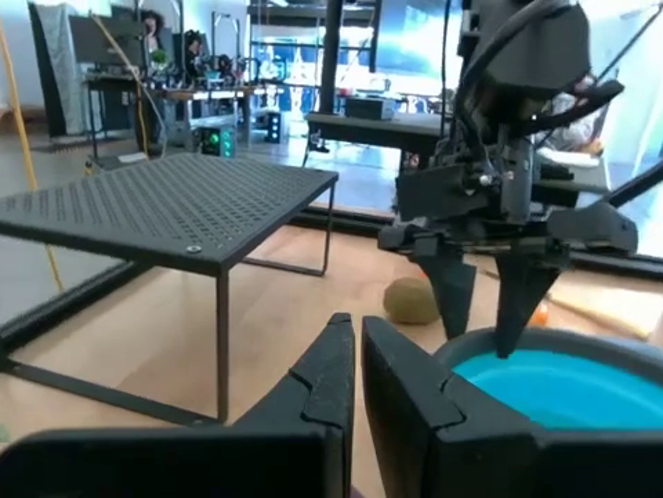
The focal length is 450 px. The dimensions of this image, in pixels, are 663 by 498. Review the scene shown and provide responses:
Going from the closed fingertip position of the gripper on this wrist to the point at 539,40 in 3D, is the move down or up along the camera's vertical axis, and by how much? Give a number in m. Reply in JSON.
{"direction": "up", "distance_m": 0.138}

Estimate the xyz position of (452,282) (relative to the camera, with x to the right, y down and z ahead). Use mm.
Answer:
(91, 26, 343)

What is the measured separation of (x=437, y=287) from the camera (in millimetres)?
342

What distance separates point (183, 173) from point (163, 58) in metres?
4.368

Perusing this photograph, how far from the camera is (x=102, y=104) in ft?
15.237

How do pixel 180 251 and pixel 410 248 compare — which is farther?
pixel 410 248

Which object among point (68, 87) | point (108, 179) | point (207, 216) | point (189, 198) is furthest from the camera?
point (68, 87)

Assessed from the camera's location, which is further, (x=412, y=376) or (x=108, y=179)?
(x=108, y=179)

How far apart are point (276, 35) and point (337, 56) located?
3332 mm

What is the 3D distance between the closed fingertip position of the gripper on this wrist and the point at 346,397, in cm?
4.3

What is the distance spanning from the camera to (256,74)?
170.09 inches

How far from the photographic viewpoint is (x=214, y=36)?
165.30 inches

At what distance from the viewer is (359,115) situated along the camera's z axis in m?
1.232

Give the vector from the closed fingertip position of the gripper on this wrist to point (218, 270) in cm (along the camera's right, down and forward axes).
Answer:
(-7.4, -0.7, 15.8)

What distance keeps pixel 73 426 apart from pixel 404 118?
45.74 inches

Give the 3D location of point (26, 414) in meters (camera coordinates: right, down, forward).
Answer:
(-0.221, 0.120, 0.311)

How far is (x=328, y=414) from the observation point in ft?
0.201

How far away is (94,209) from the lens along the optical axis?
334 millimetres

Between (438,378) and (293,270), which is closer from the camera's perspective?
(438,378)

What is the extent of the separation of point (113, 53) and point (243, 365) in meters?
4.534

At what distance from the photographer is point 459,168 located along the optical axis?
0.279 meters

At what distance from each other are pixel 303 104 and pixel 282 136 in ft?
1.257

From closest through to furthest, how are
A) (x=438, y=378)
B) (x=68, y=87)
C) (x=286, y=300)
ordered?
(x=438, y=378), (x=286, y=300), (x=68, y=87)

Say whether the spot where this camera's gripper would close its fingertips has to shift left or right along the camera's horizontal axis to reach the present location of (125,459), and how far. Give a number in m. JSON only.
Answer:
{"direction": "left", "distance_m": 0.022}

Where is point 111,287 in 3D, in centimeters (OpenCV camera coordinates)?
(-25.1, 4.3, 49.7)

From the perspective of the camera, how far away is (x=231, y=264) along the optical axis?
0.920 feet

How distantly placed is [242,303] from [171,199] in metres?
0.167
